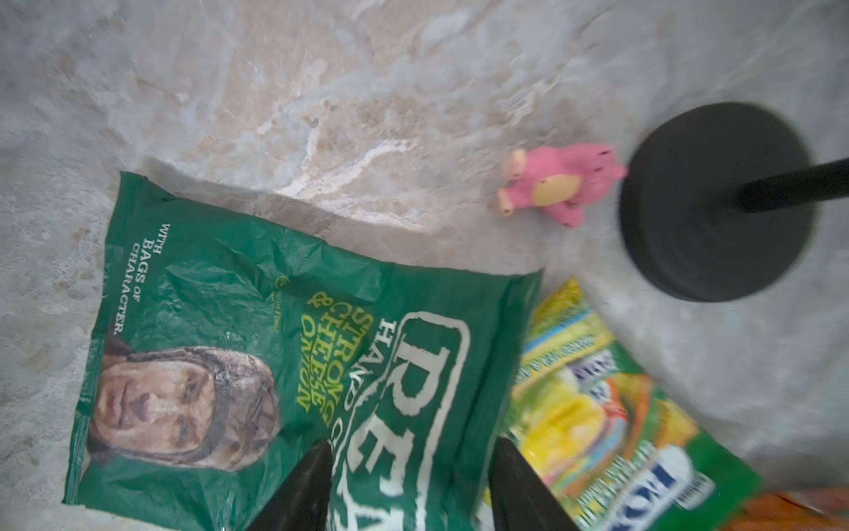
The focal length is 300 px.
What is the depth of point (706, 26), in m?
0.187
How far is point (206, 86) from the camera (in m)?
0.188
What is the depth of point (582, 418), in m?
0.172
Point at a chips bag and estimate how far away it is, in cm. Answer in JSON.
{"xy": [629, 463], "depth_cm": 17.8}
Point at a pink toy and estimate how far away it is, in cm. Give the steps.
Position in the image: (564, 179)
Endpoints: (505, 172), (609, 189)
Apparent span = √((609 − 505)² + (189 − 172)²) = 105 px
True span ≈ 5.9 cm
Depth = focal length × true span / apparent span = 300 × 5.9 / 105 = 16.9 cm
